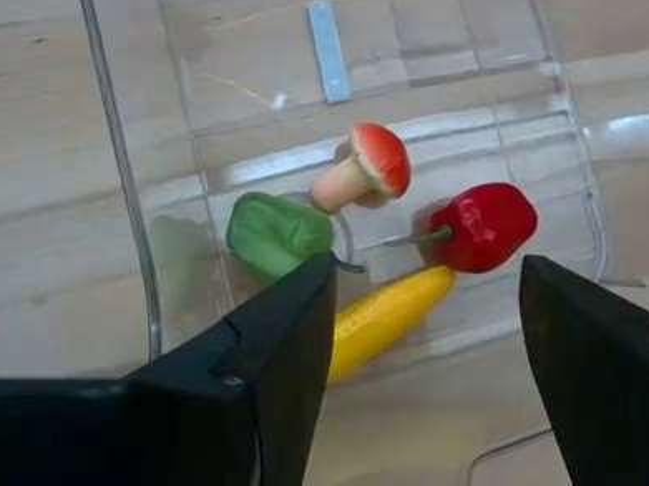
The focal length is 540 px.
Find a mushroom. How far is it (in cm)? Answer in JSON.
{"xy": [372, 173], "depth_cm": 18.3}
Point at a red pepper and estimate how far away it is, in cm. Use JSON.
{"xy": [483, 226], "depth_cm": 18.5}
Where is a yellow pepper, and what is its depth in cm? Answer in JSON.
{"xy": [375, 320], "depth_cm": 18.1}
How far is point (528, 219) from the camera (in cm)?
18.8
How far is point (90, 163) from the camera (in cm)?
18.6
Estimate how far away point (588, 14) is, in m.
0.235
